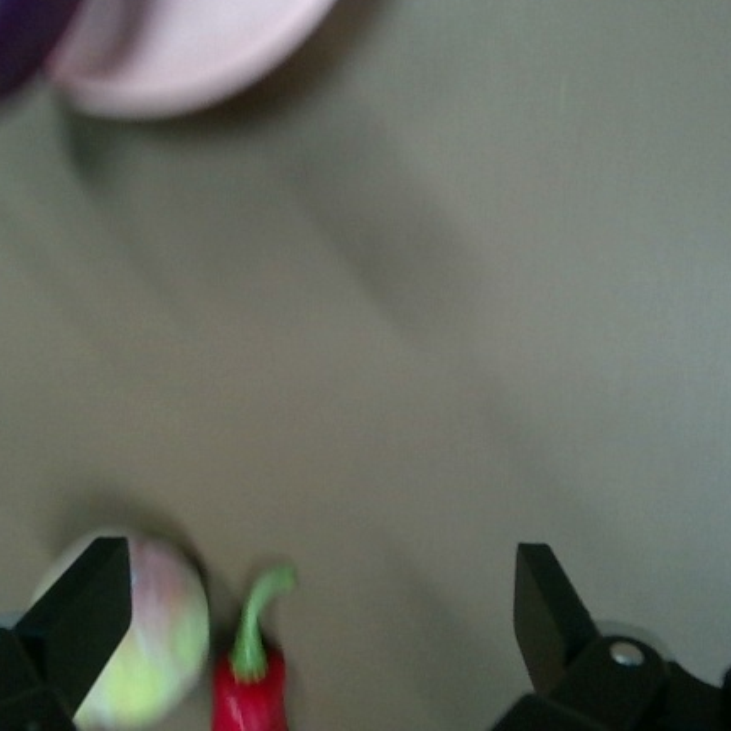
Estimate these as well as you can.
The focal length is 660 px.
- how far ahead of the gripper tips is the red chili pepper located at column 249, row 679 along its axis
- Still 13.0 centimetres.
- how far ahead of the gripper tips is the pink plate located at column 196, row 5 along its axis
- Still 10.7 centimetres.
- how far is the pink plate off the gripper centerline, left or right?
- 5.6 centimetres left.
- Give me the side offset to the red chili pepper located at column 249, row 679, measured from the fingertips.
- 4.4 centimetres left, roughly.
